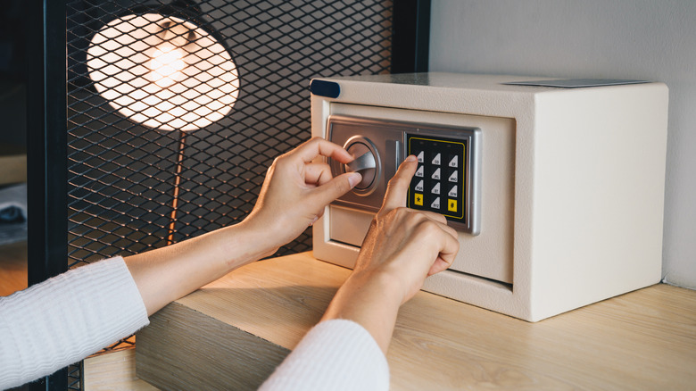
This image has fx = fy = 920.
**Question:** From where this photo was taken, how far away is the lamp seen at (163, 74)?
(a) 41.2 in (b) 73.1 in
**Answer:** a

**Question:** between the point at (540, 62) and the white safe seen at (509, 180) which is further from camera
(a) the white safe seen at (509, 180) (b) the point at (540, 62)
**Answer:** b

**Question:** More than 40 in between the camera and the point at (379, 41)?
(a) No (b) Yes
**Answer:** b

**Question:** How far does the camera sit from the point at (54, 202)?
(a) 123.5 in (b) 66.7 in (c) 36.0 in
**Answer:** c

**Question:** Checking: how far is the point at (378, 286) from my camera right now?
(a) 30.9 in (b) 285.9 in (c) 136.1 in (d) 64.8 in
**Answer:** a

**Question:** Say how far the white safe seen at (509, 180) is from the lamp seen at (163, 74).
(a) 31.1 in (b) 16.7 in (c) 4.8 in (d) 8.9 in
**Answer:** b

